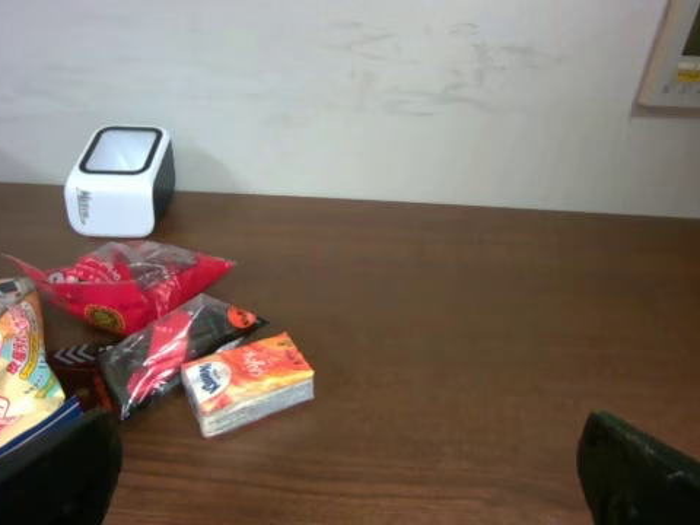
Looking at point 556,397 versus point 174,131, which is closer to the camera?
point 556,397

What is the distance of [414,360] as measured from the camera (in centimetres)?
36.2

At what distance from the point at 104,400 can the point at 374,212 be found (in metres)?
0.386

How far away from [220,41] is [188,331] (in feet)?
1.222

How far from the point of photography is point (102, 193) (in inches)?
19.11

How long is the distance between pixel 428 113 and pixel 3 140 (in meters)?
0.544

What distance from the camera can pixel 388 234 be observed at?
0.550 metres

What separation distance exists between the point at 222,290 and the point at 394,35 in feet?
1.140

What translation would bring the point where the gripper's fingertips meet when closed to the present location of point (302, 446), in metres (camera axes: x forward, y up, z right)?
(0.194, -0.078, -0.028)

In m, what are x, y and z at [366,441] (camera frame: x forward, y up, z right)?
(0.296, -0.112, 0.010)

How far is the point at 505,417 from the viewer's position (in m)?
0.318

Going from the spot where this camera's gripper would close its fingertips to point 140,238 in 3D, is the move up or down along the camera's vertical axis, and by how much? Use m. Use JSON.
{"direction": "up", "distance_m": 0.061}

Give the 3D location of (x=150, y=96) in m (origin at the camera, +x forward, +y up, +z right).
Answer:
(0.573, 0.202, -0.243)

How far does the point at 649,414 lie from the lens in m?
0.326

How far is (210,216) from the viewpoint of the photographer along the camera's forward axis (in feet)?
1.860

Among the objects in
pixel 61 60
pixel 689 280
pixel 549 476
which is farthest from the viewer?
pixel 61 60

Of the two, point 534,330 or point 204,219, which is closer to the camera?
point 534,330

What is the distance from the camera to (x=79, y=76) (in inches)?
22.11

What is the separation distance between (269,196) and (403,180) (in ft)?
0.590

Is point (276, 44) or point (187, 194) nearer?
point (276, 44)

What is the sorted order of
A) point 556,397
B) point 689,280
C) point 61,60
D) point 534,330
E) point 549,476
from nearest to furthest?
point 549,476 → point 556,397 → point 534,330 → point 689,280 → point 61,60

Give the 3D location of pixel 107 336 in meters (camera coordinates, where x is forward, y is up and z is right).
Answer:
(0.368, -0.058, -0.190)

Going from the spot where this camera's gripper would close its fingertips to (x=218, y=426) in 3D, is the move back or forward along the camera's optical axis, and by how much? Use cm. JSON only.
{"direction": "forward", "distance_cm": 19.5}

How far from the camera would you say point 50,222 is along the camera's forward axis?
529mm

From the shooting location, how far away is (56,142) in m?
0.602

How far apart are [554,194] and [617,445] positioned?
2.009 ft

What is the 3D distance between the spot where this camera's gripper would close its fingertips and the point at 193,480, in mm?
212
